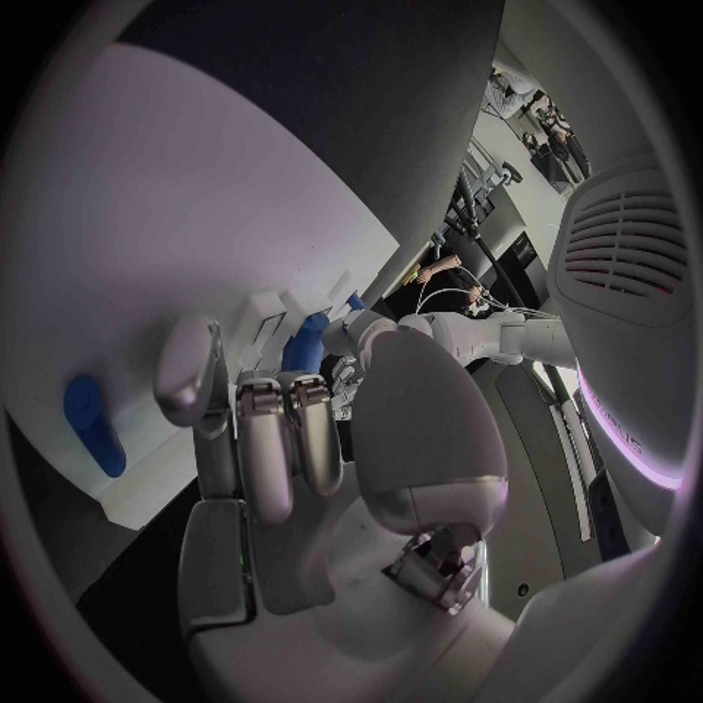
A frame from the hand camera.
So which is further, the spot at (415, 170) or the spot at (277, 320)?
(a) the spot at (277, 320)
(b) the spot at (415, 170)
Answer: b
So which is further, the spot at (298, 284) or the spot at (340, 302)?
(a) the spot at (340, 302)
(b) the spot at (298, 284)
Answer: a
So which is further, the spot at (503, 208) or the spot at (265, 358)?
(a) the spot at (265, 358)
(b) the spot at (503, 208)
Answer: b
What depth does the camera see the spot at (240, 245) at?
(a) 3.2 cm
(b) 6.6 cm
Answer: b
